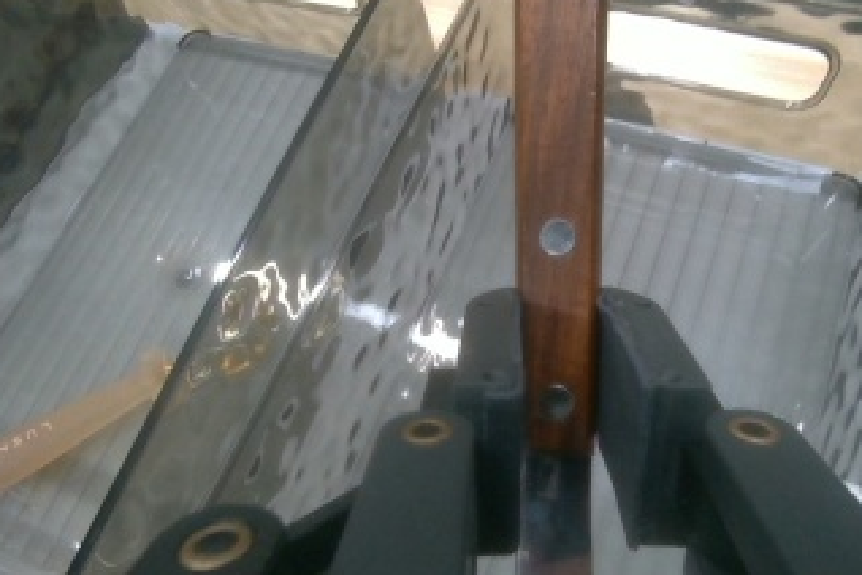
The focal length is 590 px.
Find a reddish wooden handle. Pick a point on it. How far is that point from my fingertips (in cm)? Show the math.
Where the fingertips would meet: pixel (552, 330), depth ≈ 11.2 cm
Reddish wooden handle: pixel (551, 294), depth ≈ 8.4 cm
Ahead = object depth − fingertip depth = 8.4 − 11.2 = -2.8 cm
Right of the fingertips ≈ -0.2 cm
Down from the fingertips ≈ -0.7 cm
Distance = √(ahead² + right² + down²) = √((-2.8)² + (-0.2)² + (-0.7)²) = 2.9 cm
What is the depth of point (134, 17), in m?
0.300
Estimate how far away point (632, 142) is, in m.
0.253
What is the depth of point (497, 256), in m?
0.242
